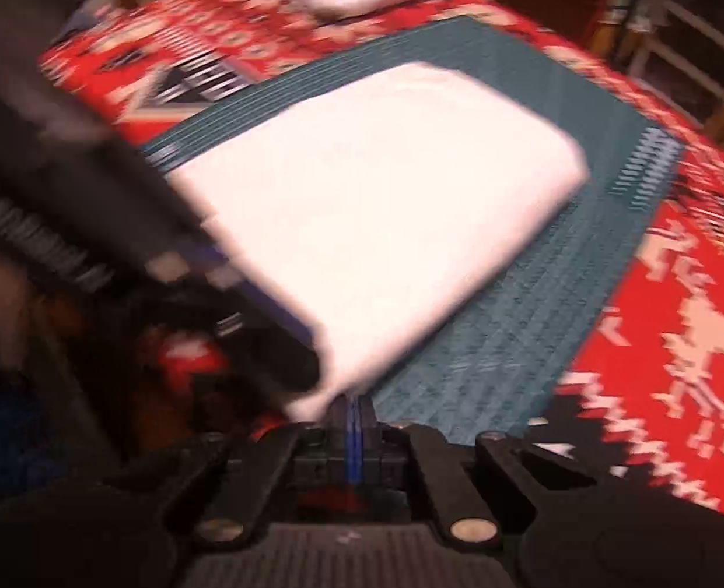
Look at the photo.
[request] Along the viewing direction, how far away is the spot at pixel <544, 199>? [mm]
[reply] Around 223 mm.
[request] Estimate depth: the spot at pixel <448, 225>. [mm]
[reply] Close to 195 mm.
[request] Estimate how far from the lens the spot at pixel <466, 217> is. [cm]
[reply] Roughly 19.9 cm.
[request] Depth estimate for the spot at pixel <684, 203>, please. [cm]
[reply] 29.1 cm.
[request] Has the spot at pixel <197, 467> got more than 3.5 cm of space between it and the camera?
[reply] yep
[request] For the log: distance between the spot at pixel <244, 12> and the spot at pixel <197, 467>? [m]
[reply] About 0.491 m, straight-line.
